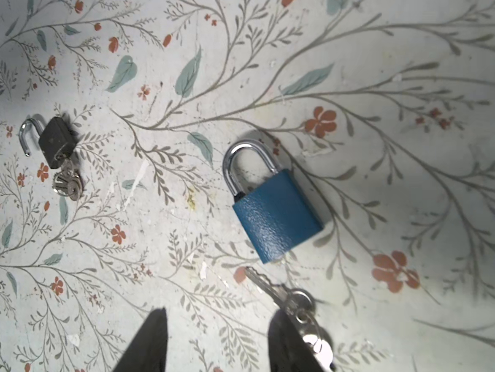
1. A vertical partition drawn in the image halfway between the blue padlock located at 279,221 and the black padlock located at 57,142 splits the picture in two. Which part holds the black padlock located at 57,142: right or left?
left
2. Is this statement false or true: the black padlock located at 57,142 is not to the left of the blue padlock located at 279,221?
false
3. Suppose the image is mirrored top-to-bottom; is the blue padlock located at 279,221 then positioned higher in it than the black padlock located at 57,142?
yes
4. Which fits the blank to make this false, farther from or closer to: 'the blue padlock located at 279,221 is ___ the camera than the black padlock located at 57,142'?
farther from
